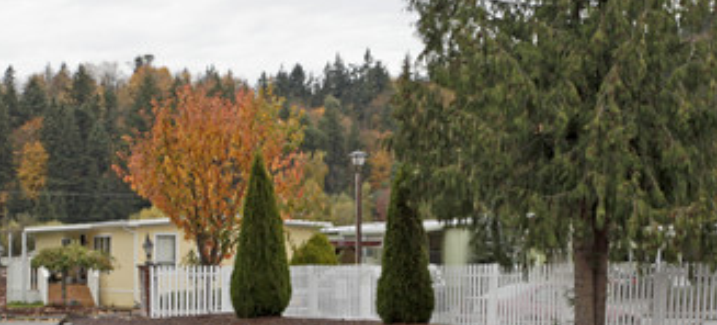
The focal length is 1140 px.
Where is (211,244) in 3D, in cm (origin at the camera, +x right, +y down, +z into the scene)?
(-431, 243, 3384)

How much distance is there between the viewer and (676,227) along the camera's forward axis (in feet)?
50.9

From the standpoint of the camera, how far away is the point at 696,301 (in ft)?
56.0

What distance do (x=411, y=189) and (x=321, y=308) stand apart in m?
6.48

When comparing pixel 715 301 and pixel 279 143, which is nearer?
pixel 715 301

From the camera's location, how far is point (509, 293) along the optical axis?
20.4 m

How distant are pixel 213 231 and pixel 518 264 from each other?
573 inches

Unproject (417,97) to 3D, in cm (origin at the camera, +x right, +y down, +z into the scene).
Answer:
(98, -107, 1869)

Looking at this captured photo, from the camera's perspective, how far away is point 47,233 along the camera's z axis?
47668mm

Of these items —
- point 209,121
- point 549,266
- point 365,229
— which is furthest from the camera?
point 365,229

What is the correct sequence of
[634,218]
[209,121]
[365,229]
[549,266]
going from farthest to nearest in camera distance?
[365,229] → [209,121] → [549,266] → [634,218]

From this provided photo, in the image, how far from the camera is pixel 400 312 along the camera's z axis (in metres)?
21.2

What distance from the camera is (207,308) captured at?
27.5m

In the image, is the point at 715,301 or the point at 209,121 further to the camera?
the point at 209,121

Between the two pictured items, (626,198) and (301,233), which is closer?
(626,198)

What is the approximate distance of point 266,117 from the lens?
116 ft

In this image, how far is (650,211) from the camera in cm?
1534

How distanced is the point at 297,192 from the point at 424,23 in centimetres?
1922

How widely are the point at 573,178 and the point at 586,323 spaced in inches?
101

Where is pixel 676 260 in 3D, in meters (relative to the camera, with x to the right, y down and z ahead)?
(4.74, 1.46, 16.64)

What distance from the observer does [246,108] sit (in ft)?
114

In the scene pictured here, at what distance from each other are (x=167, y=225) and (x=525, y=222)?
26.6 m

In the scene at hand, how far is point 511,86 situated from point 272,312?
32.0 feet
